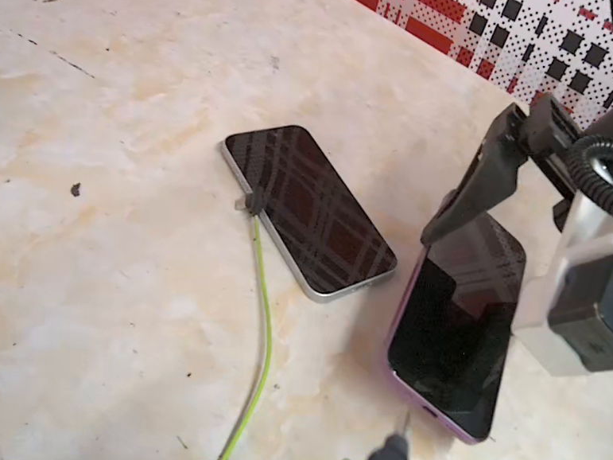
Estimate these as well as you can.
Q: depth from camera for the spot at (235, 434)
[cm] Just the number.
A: 27.0
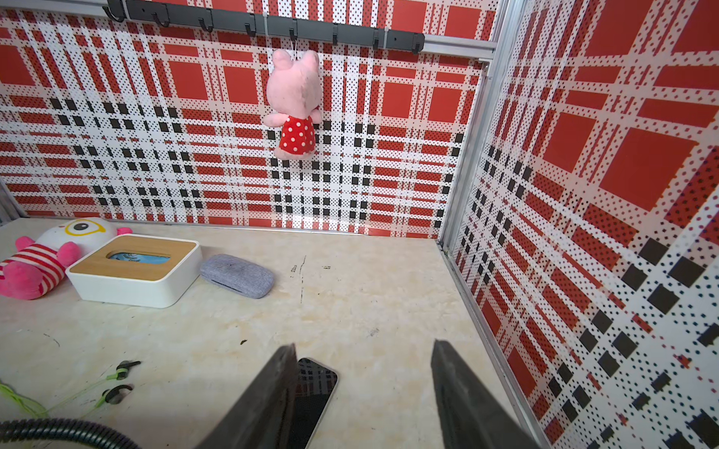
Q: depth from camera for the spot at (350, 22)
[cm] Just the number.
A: 52.1
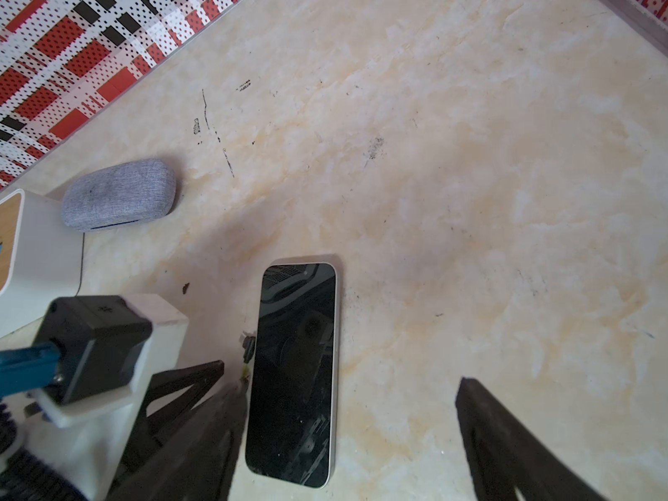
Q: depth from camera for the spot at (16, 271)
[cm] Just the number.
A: 31.1
